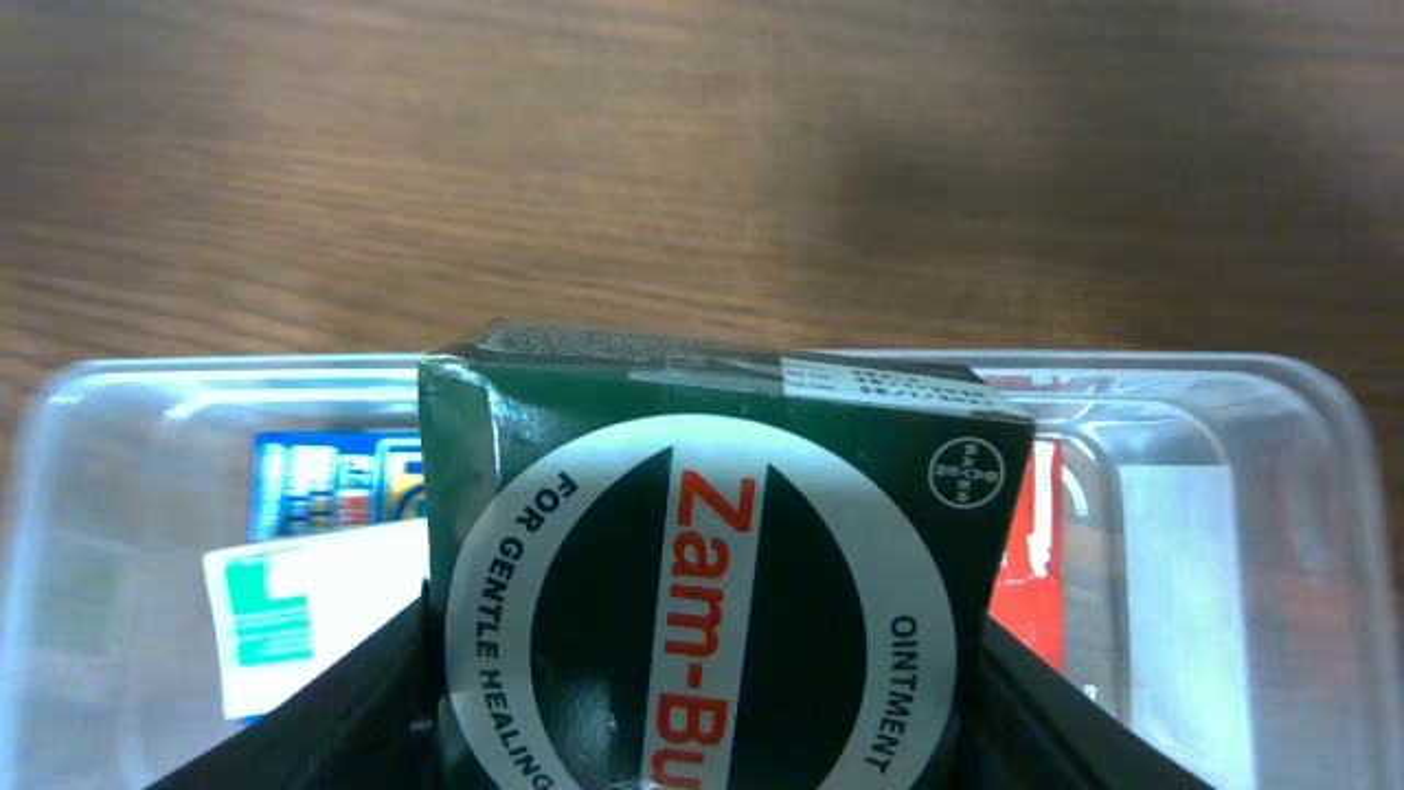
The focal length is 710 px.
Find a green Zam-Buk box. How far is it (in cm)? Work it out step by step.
Position in the image: (718, 512)
Opposite edges: (430, 555), (998, 563)
Size in pixels = √((998 - 430)² + (563 - 555)²) = 568 px
True size ≈ 6.0 cm
Distance = focal length · true size / size in pixels = 710 · 6.0 / 568 = 7.5 cm
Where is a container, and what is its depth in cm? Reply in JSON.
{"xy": [1225, 547], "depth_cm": 23.5}
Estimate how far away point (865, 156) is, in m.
0.271
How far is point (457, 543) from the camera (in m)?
0.075
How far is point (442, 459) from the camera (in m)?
0.074
